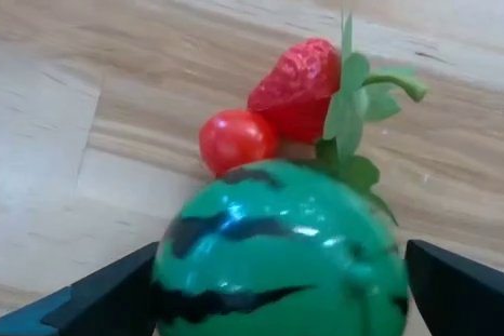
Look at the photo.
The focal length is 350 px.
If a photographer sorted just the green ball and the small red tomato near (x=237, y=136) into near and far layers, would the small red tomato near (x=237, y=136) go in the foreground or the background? the background
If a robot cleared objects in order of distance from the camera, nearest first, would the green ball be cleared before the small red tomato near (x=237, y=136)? yes
